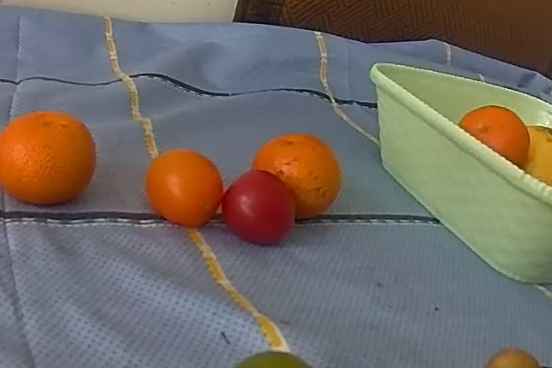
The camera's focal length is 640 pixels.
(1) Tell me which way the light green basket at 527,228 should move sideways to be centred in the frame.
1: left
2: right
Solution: 1: left
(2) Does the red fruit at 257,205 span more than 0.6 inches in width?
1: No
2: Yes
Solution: 2: Yes
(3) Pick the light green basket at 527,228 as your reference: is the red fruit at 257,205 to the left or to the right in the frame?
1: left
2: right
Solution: 1: left
